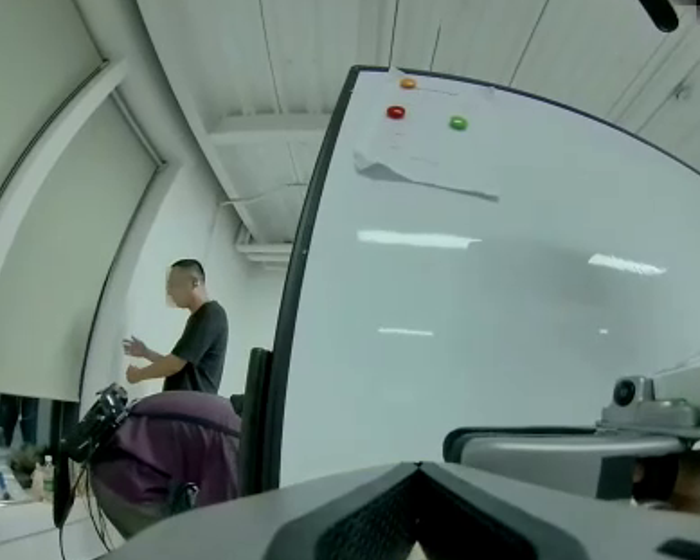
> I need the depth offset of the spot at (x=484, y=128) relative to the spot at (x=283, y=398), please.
16.1 cm
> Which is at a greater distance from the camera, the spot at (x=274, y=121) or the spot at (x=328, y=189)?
The spot at (x=274, y=121)
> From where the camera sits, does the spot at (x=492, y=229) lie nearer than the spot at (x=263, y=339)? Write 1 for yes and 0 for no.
1
